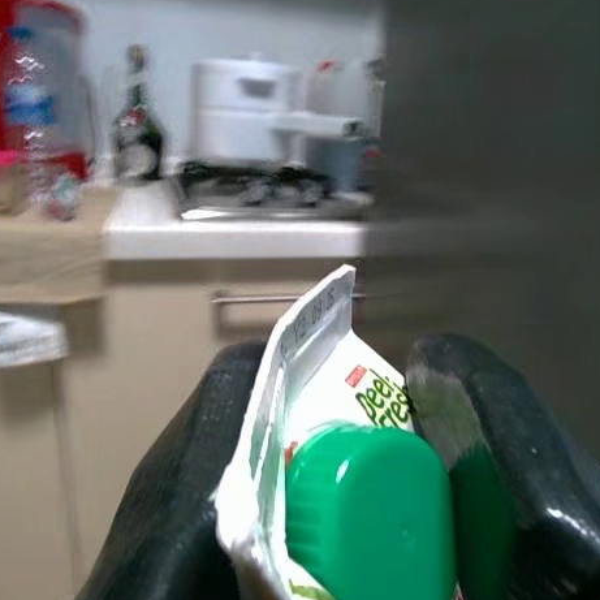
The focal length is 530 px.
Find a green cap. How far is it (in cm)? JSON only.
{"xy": [368, 491], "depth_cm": 6.8}
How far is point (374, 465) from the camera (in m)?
0.069
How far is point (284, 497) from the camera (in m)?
0.072
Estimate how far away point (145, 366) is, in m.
0.669
